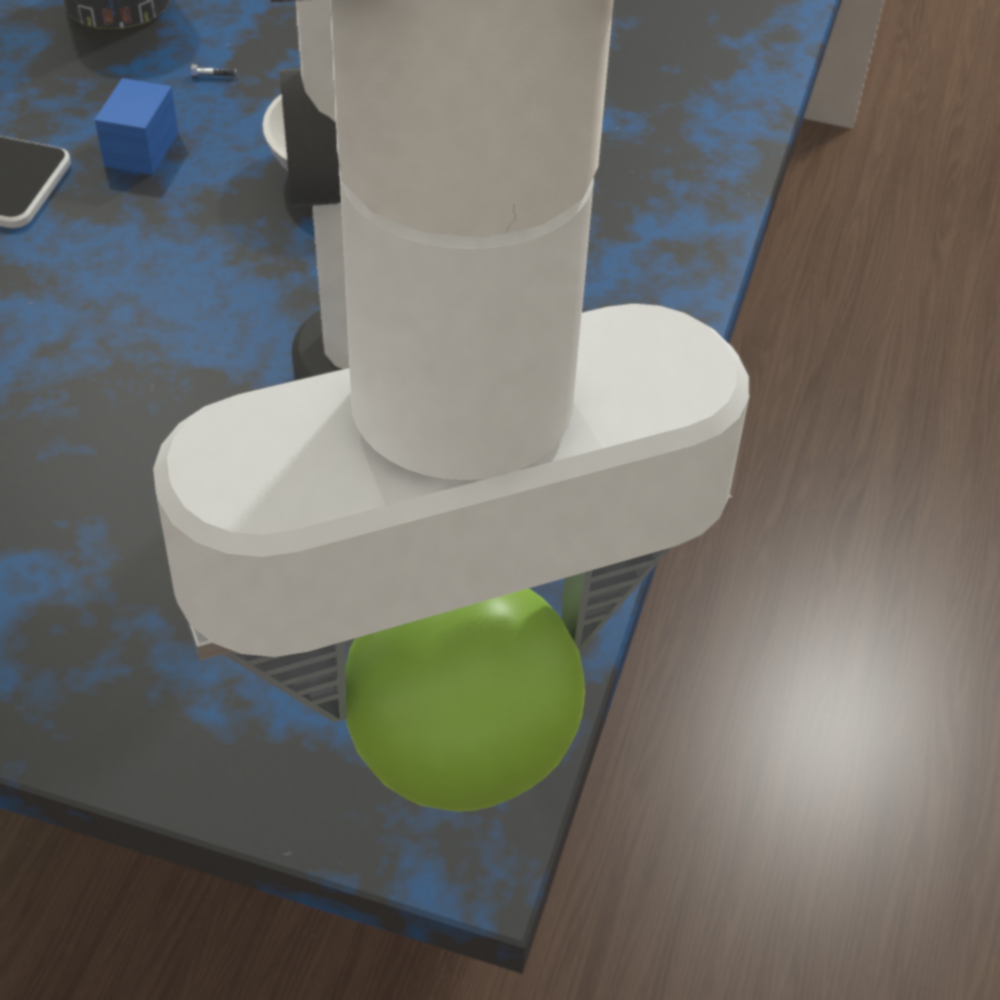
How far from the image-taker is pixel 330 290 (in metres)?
0.805

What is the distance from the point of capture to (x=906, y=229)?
195.1cm

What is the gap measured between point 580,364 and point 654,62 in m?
0.795

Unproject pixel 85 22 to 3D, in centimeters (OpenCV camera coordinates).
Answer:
(-28.8, -33.2, 109.9)

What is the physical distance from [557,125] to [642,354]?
0.097 meters

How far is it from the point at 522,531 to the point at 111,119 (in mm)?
725

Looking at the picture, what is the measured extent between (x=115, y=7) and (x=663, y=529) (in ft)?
2.815

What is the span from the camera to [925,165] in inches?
80.12

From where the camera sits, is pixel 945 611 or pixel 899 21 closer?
pixel 945 611

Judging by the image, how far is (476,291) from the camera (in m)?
0.290

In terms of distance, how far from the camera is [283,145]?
99.7 cm

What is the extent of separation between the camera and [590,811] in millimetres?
1413

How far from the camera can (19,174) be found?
3.234ft

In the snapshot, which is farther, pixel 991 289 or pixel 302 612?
pixel 991 289

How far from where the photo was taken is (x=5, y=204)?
967mm

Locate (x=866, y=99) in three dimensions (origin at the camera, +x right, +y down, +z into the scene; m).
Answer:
(0.493, -0.538, 2.125)

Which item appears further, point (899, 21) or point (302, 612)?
point (899, 21)

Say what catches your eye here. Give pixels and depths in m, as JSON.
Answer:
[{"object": "block", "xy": [137, 126], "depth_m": 0.976}]
